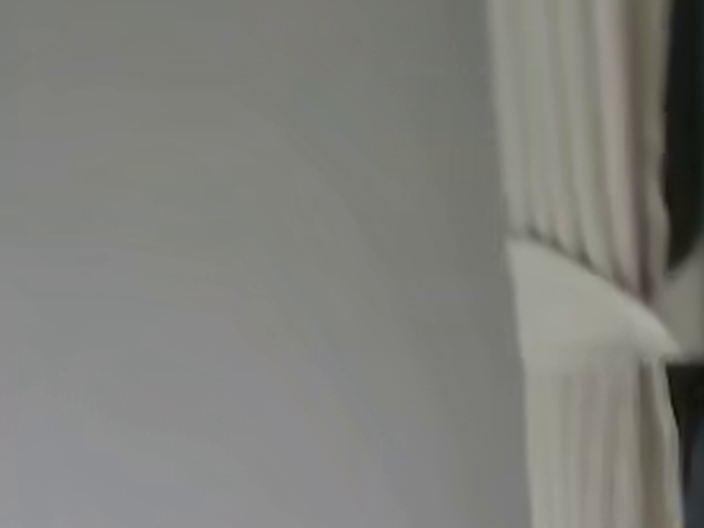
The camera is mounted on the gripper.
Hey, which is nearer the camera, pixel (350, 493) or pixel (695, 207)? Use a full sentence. Of pixel (350, 493) and pixel (695, 207), nearest the camera position is pixel (695, 207).
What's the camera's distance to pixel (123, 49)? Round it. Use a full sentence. The distance between the camera and pixel (123, 49) comes out to 1.3 meters.
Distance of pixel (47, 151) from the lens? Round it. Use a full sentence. From where the picture was taken, pixel (47, 151) is about 1.3 meters away.
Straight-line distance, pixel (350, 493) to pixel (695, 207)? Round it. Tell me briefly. The Euclidean distance from pixel (350, 493) to pixel (695, 207) measures 0.4 meters.
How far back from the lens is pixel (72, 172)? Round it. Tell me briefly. The distance between the lens and pixel (72, 172) is 1.4 meters.
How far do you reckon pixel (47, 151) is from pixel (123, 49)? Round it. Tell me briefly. Pixel (47, 151) and pixel (123, 49) are 0.1 meters apart.
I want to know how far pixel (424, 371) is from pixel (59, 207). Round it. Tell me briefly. distance from pixel (424, 371) to pixel (59, 207) is roughly 0.3 meters
